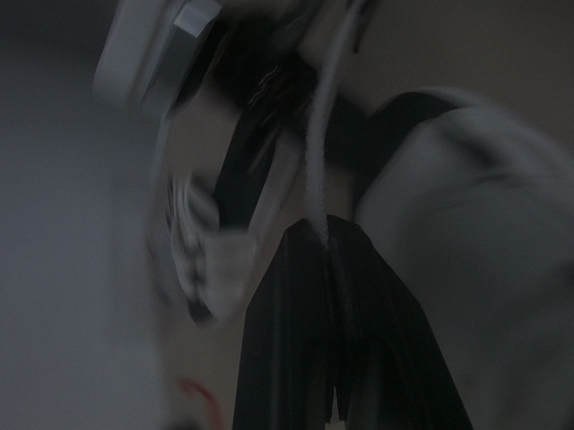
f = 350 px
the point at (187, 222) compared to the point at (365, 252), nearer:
The point at (365, 252)
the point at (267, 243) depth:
12.3 inches
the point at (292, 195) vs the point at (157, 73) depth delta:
6.8 inches
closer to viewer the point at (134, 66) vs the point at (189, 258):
The point at (134, 66)
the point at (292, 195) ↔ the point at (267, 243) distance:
2.2 inches
